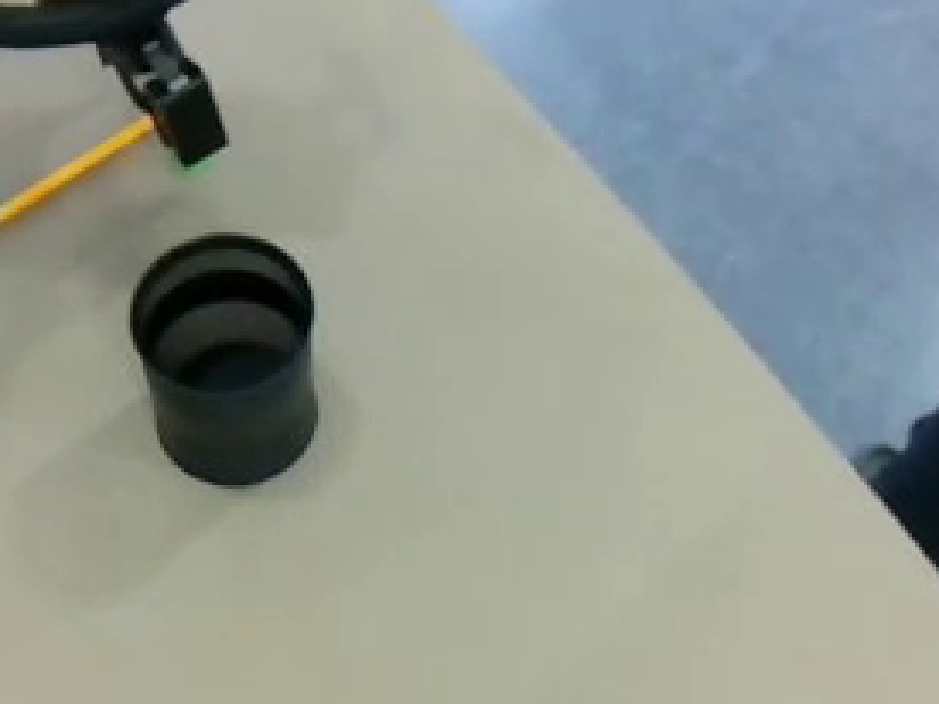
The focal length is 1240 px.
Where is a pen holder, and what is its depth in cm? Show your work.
Position in the image: (223, 302)
Endpoints: (219, 237), (227, 483)
Apparent size = √((227 − 219)² + (483 − 237)²) = 246 px
Physical size ≈ 11.8 cm
Distance = focal length × physical size / apparent size = 1240 × 11.8 / 246 = 59.5 cm
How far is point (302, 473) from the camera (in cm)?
61.2
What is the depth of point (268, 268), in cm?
55.7
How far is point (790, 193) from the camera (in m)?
1.85
